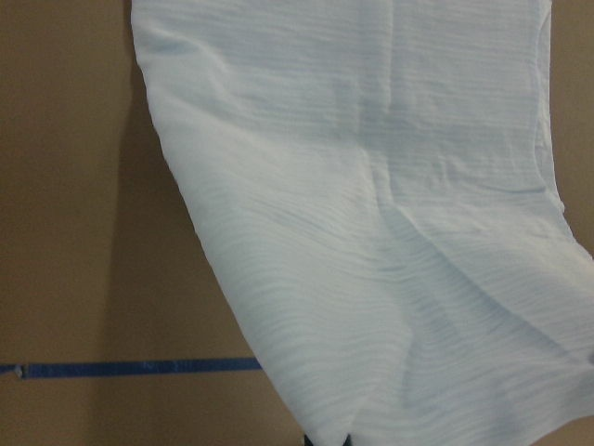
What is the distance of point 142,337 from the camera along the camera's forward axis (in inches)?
12.36

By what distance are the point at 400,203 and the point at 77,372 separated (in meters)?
0.28

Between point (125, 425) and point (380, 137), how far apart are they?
0.971ft

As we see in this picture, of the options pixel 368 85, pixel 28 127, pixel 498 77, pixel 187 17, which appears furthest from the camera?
pixel 498 77

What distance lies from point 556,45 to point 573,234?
18.7 cm

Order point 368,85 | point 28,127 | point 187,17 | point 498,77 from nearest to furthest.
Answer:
point 28,127
point 187,17
point 368,85
point 498,77

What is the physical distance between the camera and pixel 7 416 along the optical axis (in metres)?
0.29

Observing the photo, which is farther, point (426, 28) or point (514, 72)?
point (514, 72)

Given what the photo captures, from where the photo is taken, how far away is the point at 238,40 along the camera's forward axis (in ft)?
1.05

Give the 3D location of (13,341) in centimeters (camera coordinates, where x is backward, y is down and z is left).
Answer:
(-28.9, 7.8, 19.1)

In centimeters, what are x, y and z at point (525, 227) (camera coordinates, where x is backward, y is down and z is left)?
(-41.3, 0.2, -21.9)

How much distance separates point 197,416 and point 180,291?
9.8 cm

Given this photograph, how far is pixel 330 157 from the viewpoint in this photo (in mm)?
348

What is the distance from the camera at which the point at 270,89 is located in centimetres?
32.9

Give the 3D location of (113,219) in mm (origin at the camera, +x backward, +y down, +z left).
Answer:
(-303, -4, 129)

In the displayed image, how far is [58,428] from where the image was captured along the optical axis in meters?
0.30

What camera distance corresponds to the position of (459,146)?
1.262 feet

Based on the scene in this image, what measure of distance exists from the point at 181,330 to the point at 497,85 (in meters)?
0.35

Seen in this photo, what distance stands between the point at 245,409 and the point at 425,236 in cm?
20.4

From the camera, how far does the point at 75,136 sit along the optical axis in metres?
0.29

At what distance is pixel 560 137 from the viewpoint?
1.393 ft

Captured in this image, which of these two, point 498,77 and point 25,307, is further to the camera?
point 498,77

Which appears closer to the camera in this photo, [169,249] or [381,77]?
[169,249]
